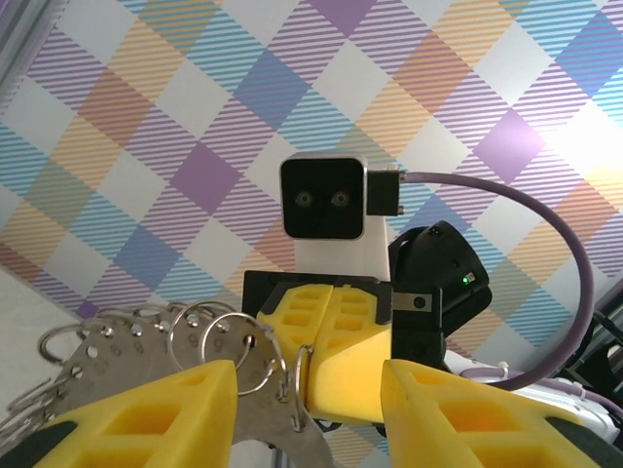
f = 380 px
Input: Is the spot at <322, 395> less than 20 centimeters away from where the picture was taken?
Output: yes
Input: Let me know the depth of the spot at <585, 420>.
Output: 33.0 centimeters
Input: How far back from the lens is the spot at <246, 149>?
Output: 61.6 centimeters
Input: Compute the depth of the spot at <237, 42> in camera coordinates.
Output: 57.5 centimeters
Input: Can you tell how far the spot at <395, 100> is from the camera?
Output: 59.7 centimeters
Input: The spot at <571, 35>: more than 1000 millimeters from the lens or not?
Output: no
